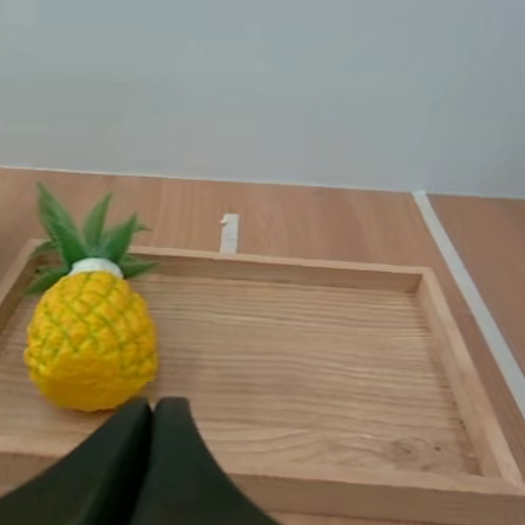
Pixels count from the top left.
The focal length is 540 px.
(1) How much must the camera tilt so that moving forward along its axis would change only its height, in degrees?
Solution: 55
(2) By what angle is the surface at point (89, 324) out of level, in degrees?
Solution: 18
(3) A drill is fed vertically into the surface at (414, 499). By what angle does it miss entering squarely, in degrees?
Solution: 84
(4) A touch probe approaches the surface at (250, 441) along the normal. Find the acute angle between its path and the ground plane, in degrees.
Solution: 89
